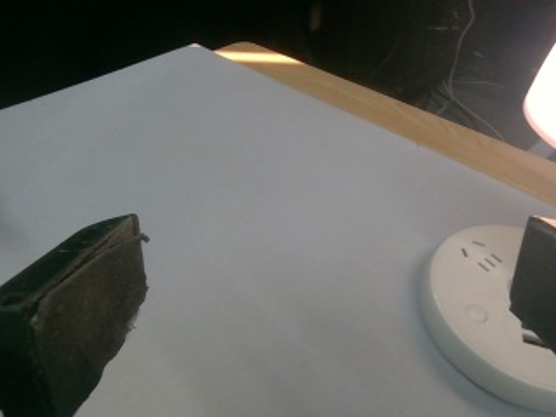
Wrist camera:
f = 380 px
Q: Tell me which of pixel (426, 23) and pixel (494, 301) is more distant from the lens.
A: pixel (426, 23)
Q: I'd like the distance from the camera to pixel (509, 164). Measure in cm. Leave out the unit.
A: 38.6
Q: Compute the depth of pixel (92, 343) in camera coordinates. Measure in cm. Leave out the unit.
A: 6.8
Q: I'd like the distance from the camera to pixel (449, 390). Measure in cm. Leave out the unit.
A: 21.2
